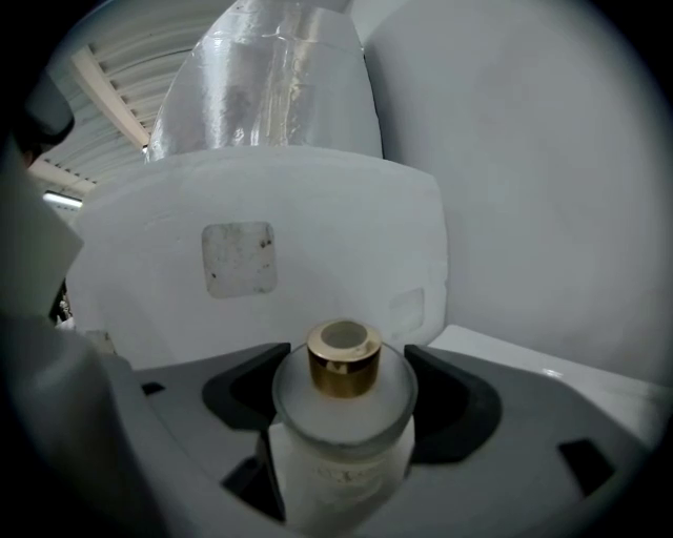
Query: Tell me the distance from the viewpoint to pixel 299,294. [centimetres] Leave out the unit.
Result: 13.5
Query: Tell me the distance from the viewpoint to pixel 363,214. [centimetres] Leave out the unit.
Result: 14.8
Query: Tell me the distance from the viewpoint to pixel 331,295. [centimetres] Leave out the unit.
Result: 14.4
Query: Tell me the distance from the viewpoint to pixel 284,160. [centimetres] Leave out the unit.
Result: 11.7
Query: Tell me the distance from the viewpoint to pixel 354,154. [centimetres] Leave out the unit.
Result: 14.2
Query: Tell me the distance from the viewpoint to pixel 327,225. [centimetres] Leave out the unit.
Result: 13.7
